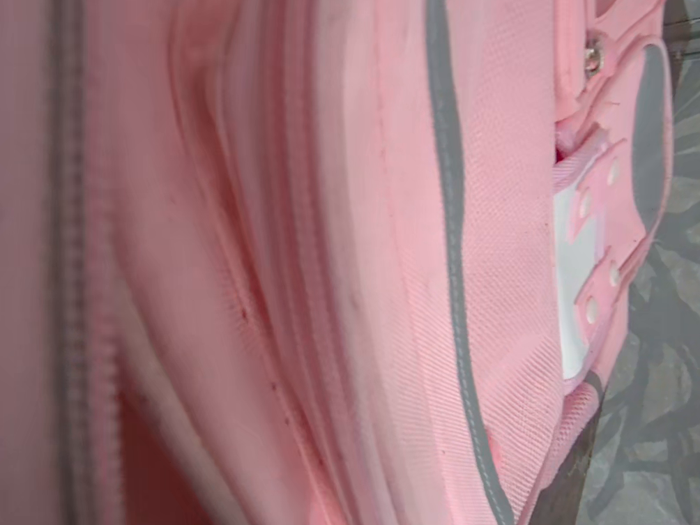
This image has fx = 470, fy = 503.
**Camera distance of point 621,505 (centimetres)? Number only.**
64.0

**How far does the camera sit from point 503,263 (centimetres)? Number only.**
14.4

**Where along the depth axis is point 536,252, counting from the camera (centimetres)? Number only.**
15.9

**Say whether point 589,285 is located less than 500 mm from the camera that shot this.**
Yep.

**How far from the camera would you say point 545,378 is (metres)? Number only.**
0.181

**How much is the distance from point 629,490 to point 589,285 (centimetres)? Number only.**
52.8

